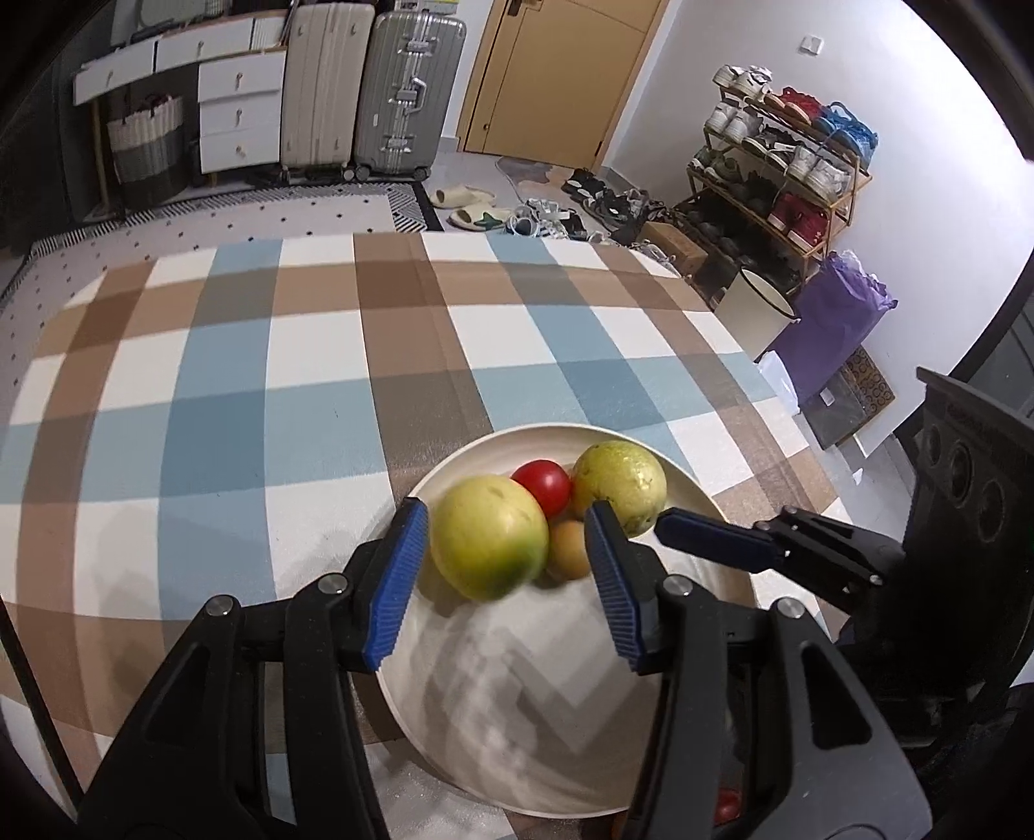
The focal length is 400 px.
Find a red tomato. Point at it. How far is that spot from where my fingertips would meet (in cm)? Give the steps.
Where the fingertips would meet: pixel (505, 508), depth ~ 13.1 cm
Red tomato: pixel (543, 485), depth ~ 17.7 cm
Forward = object depth - fingertip depth = 17.7 - 13.1 = 4.6 cm
Right of the fingertips ~ 1.7 cm
Down from the fingertips ~ 0.2 cm
Straight-line distance = sqrt(forward**2 + right**2 + down**2) = sqrt(4.6**2 + 1.7**2 + 0.2**2) = 4.9 cm
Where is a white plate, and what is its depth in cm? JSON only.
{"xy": [550, 731], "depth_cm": 13.0}
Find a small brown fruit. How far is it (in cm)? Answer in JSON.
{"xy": [569, 546], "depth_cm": 16.2}
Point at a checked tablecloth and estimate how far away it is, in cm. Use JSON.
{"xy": [311, 388], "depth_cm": 21.2}
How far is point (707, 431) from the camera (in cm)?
28.3
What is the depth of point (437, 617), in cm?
15.2
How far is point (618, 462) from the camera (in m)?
0.175
